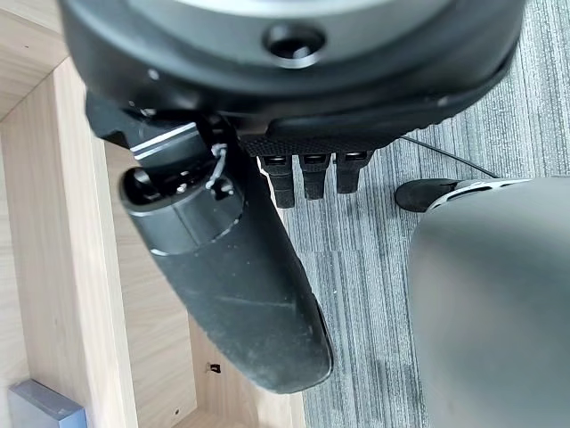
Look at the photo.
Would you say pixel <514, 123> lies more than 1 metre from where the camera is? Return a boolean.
False
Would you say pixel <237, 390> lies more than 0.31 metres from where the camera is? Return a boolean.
True
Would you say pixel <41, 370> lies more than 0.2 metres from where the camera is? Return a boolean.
True
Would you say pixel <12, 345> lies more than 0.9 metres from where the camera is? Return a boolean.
False
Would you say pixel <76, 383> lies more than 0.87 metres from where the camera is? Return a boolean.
False
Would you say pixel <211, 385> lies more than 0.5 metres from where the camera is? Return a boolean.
True
